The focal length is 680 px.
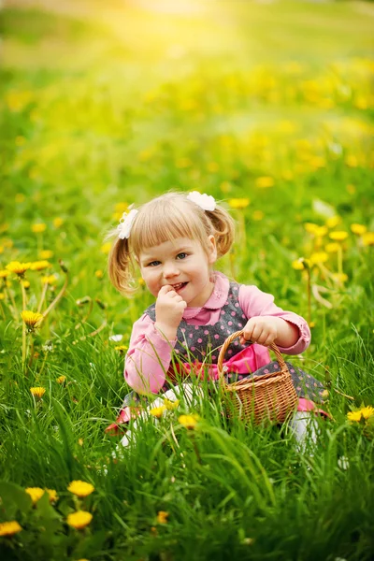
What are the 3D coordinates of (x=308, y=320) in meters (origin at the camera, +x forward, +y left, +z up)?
(2.35, -0.42, -0.14)

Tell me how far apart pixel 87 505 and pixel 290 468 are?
18.8 inches

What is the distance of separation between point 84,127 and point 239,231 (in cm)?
251

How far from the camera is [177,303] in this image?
72.5 inches

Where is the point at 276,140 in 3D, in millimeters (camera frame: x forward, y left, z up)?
(4305, -569, 891)

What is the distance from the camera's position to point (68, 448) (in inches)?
63.6

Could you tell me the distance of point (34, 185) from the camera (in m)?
3.95

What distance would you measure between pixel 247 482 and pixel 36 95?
4.87 meters

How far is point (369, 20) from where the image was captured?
6492 millimetres

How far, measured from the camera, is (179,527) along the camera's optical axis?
4.73 ft

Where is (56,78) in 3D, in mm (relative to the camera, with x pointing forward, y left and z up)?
(6203, 1198, 1859)

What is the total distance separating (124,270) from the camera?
218 cm

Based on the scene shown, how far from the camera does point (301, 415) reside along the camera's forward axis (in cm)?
181

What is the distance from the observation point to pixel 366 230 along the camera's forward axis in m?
3.07

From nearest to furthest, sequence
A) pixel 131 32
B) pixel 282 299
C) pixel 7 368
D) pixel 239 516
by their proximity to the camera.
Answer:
pixel 239 516, pixel 7 368, pixel 282 299, pixel 131 32

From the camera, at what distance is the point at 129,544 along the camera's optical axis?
143cm

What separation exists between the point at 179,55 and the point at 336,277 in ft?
14.4

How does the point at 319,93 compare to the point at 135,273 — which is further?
the point at 319,93

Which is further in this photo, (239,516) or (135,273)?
(135,273)

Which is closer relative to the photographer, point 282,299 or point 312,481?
point 312,481

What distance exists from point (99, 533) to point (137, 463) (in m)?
0.21

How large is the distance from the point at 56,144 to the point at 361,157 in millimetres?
2047

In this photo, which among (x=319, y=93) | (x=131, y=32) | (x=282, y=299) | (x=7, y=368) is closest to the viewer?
(x=7, y=368)
